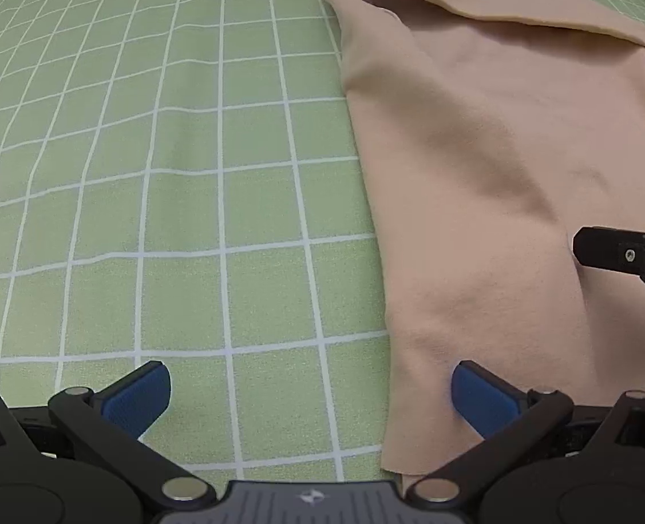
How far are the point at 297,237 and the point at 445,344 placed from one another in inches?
3.21

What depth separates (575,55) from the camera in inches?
11.02

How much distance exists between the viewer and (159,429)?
152mm

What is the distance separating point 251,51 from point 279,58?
20 mm

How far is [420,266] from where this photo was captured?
0.17 meters

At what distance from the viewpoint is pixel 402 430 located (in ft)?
0.50

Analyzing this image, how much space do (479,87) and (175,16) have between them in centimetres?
22.9

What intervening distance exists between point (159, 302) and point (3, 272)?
95 mm

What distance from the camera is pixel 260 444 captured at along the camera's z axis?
0.15m

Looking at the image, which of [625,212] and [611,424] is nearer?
[611,424]

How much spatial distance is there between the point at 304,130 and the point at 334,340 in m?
0.12

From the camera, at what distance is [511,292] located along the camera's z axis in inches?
6.43

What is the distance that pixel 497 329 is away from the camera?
161 mm

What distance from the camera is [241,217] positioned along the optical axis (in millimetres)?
200

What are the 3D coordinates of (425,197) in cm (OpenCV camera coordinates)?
(4.7, -2.9, 19.1)

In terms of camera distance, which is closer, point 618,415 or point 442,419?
point 618,415

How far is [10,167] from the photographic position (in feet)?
0.68

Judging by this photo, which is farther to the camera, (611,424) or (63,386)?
(63,386)

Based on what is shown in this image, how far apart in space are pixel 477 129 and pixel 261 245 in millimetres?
113

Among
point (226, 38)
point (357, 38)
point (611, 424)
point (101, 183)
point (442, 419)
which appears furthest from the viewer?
point (226, 38)

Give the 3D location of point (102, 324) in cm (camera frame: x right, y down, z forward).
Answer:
(-9.5, 2.7, 16.7)

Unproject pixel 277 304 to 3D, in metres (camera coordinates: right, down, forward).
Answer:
(-0.019, 0.018, 0.182)

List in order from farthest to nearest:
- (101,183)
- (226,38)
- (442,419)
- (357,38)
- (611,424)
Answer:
(226,38), (357,38), (101,183), (442,419), (611,424)
